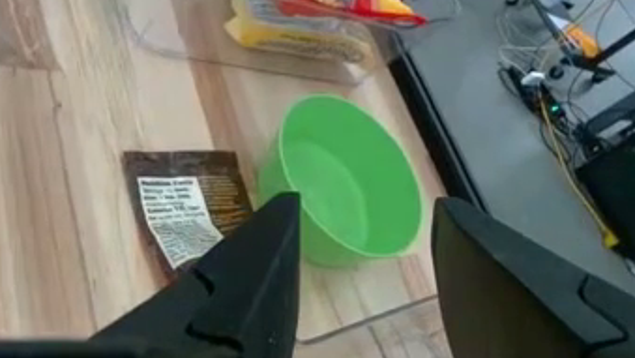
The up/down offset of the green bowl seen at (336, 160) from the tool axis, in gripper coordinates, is 136 mm down.
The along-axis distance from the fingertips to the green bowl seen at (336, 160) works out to 321 mm.
